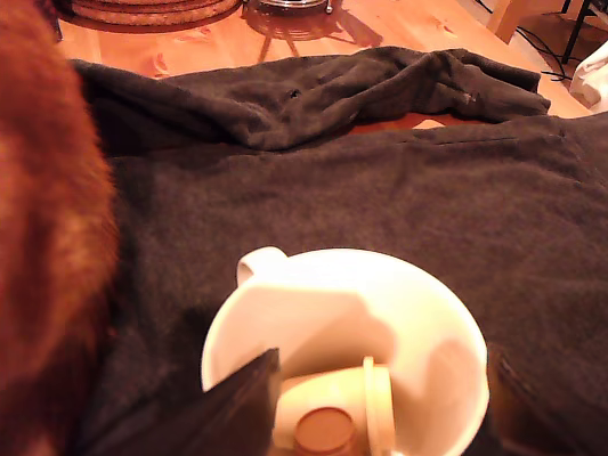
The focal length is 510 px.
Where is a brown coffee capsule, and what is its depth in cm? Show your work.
Location: (327, 454)
Endpoints: (294, 446), (358, 446)
Apparent size = 358 − 294 = 64 px
Physical size ≈ 2.0 cm
Distance from the camera = focal length × physical size / apparent size = 510 × 2.0 / 64 = 15.9 cm
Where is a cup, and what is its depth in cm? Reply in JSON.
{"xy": [332, 307], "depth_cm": 18.2}
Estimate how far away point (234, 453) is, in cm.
9.7
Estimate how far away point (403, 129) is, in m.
0.356
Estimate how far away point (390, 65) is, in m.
0.400
